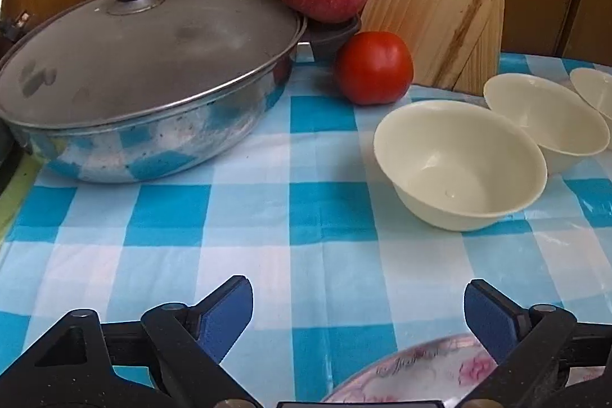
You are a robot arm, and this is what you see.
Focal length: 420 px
Q: For this image, determine the depth of the blue-and-white checked cloth. Give it in centimeters. Just the number.
A: 28.2
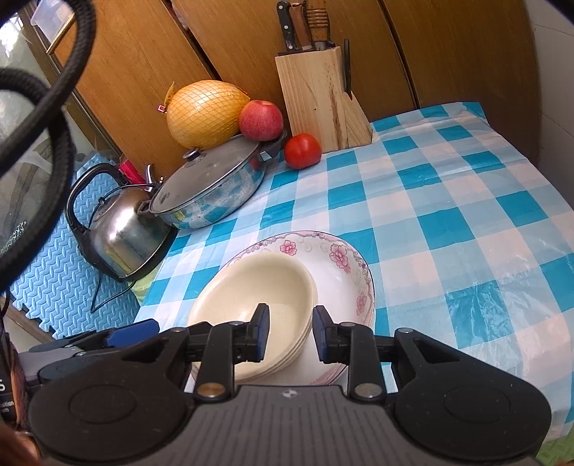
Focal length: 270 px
Q: For this image, determine the depth of the cream bowl. Give it in centimeters. Just the number.
A: 21.6
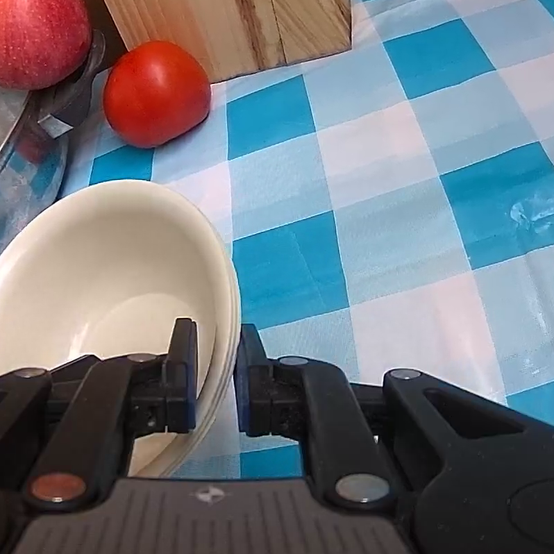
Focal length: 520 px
Q: For this image, determine the depth of the tomato. Give it in centimeters. Just the number.
A: 31.6
